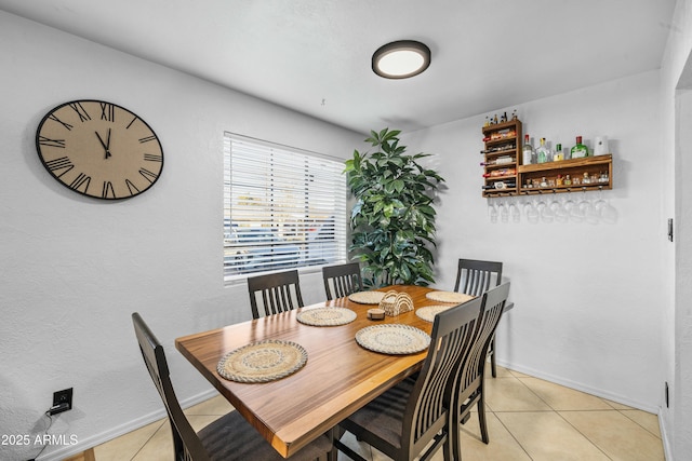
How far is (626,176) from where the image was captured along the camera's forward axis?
2.26 meters

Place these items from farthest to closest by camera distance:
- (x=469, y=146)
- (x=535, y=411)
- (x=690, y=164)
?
(x=469, y=146)
(x=535, y=411)
(x=690, y=164)

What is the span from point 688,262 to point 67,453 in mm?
3500

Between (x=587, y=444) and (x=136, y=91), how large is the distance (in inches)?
145

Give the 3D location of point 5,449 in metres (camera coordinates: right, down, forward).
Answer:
(-1.81, 1.17, 1.58)

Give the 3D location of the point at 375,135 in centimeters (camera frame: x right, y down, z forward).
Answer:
(31, -99, 308)

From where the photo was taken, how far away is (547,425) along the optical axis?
79.4 inches

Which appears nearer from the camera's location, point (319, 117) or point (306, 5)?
point (306, 5)

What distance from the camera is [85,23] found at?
5.49 feet

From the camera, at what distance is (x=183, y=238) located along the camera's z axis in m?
2.22

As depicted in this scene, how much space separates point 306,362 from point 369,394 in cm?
32

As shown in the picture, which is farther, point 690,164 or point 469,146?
point 469,146

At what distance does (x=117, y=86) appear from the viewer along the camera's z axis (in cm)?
192

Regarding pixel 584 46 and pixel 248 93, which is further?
pixel 248 93

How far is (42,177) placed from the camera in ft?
5.52

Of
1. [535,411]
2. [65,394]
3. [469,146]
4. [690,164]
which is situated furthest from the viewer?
[469,146]

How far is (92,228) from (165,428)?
1405 millimetres

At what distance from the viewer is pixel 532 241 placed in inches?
107

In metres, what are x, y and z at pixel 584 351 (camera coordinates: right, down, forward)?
(1.96, 1.00, 2.44)

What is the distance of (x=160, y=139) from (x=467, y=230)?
286cm

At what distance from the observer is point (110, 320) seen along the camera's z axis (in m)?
1.89

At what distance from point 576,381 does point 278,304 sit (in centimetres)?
254

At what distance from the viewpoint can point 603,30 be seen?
174 centimetres
